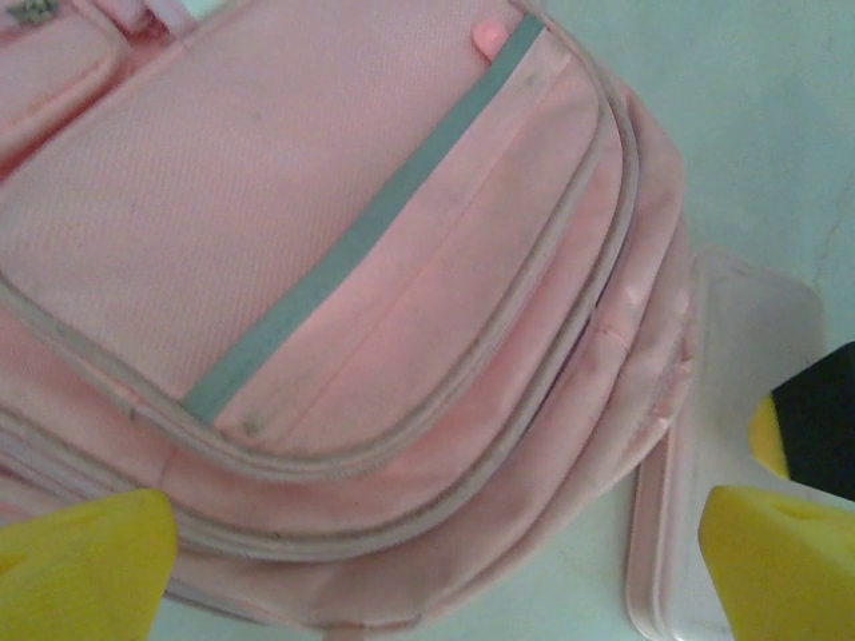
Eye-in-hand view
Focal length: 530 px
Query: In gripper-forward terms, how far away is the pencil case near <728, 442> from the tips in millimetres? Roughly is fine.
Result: 139 mm
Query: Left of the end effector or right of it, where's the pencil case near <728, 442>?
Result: Right
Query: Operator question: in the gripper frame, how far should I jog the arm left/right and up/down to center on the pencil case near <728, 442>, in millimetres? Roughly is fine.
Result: Right 147 mm and down 96 mm
